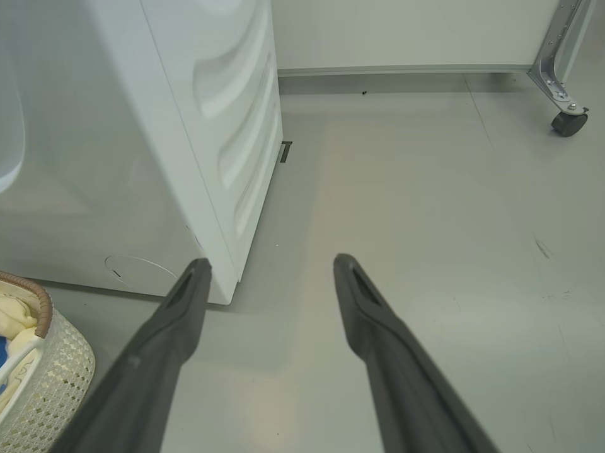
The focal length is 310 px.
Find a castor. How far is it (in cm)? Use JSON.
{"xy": [567, 119], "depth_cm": 63.3}
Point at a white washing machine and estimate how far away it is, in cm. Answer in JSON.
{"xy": [122, 156], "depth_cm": 24.9}
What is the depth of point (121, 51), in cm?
19.6
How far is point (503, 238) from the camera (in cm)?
51.1
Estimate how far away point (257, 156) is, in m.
0.52
